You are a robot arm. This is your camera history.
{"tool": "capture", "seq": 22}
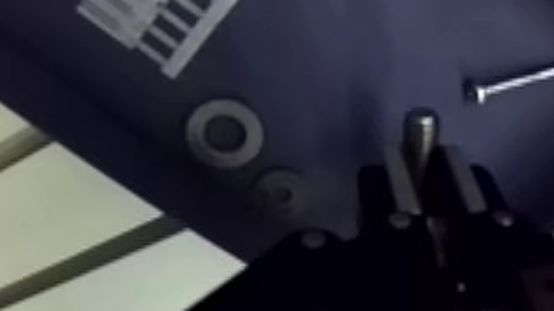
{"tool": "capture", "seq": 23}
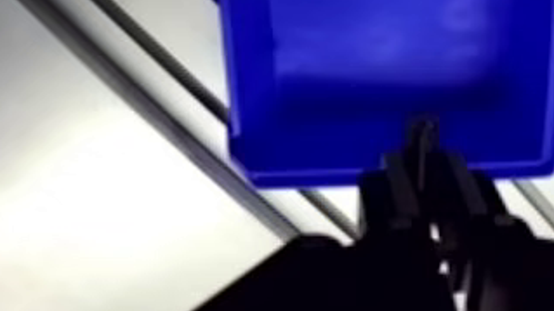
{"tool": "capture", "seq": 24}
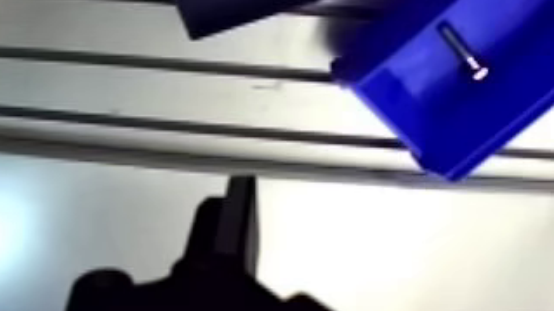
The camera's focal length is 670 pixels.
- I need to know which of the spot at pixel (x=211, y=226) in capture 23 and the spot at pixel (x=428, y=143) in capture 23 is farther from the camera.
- the spot at pixel (x=211, y=226) in capture 23
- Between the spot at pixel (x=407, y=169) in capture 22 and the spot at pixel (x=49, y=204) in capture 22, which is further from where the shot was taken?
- It's the spot at pixel (x=49, y=204) in capture 22.
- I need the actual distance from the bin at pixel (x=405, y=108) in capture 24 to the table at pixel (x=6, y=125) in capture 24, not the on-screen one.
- My estimate is 31.3 centimetres.
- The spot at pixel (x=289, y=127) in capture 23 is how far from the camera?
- Its depth is about 36.8 centimetres.
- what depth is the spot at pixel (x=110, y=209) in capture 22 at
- The depth is 22.4 centimetres.
